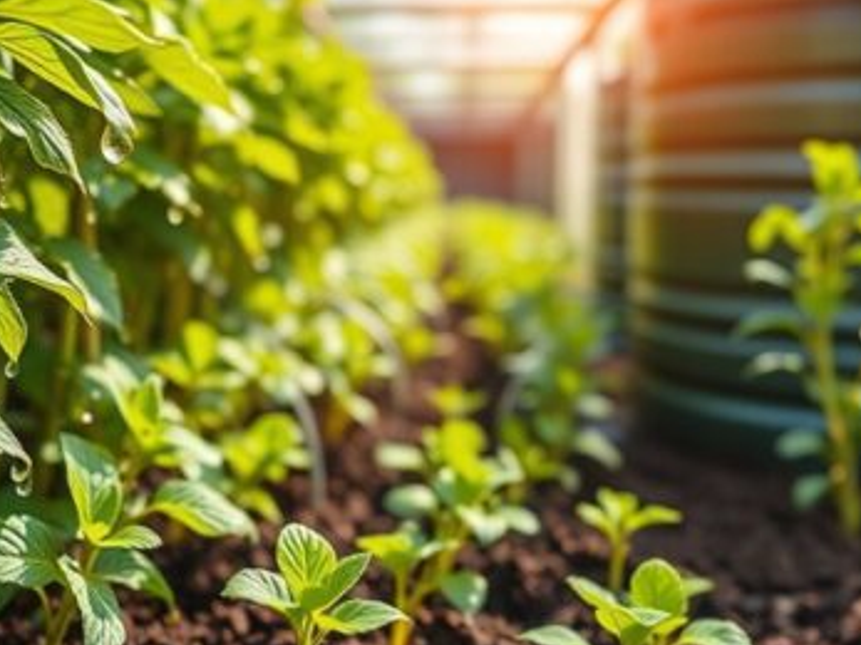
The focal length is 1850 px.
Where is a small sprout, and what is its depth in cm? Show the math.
Position in the image: (815, 331)
Edge pixels: (815, 142), (859, 529)
Size in pixels = sqrt((859 - 815)**2 + (529 - 142)**2) = 389 px
Actual size ~ 30.2 cm
Distance from the camera = focal length * actual size / size in pixels = 1850 * 30.2 / 389 = 143.6 cm
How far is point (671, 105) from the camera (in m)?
1.645
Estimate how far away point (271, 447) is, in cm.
130.7
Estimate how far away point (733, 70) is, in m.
1.576
